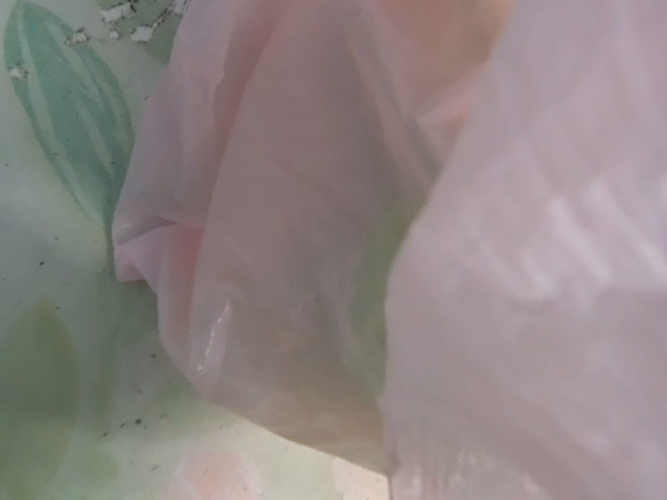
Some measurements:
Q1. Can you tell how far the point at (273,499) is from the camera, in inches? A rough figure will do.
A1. That's 6 inches.

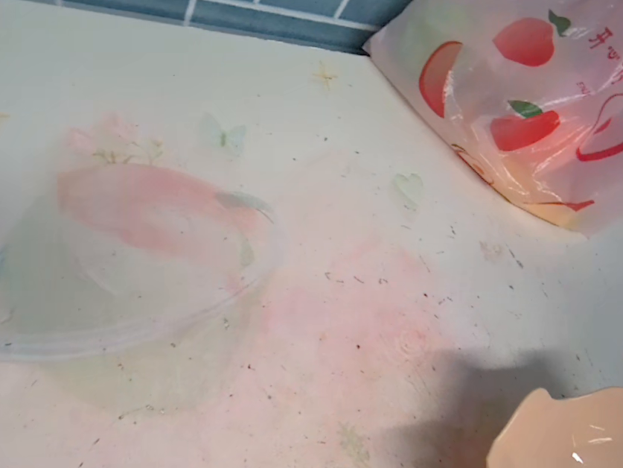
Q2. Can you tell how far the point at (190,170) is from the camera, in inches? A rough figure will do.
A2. That's 17 inches.

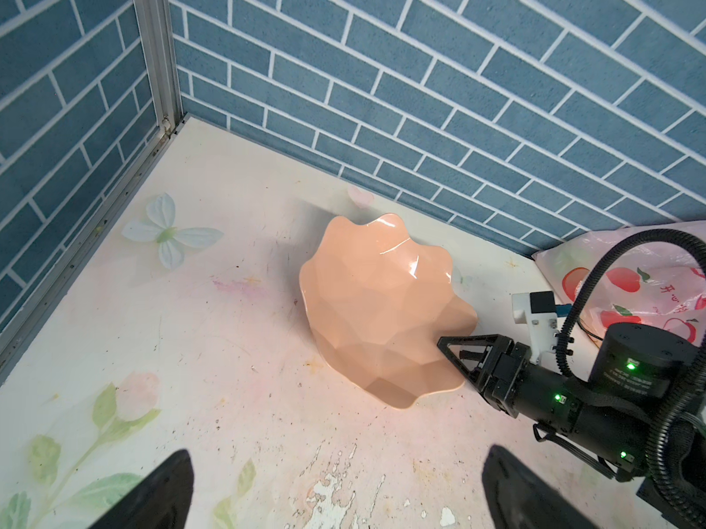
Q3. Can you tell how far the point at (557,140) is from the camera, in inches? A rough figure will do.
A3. That's 20 inches.

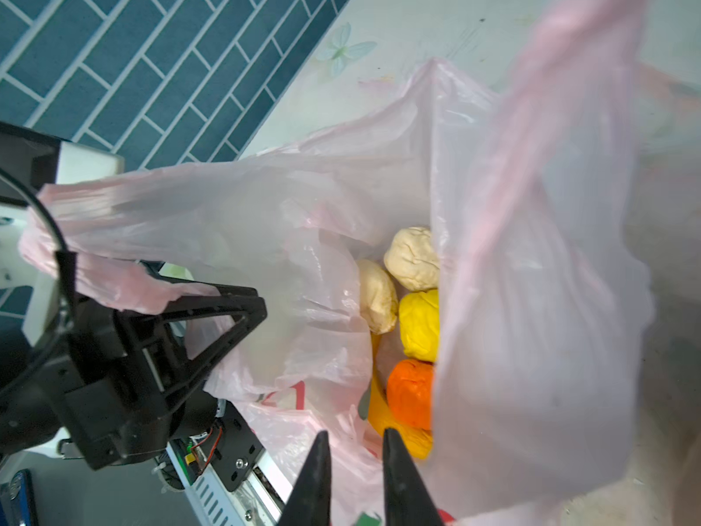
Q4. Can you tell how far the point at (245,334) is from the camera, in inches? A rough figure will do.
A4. That's 7 inches.

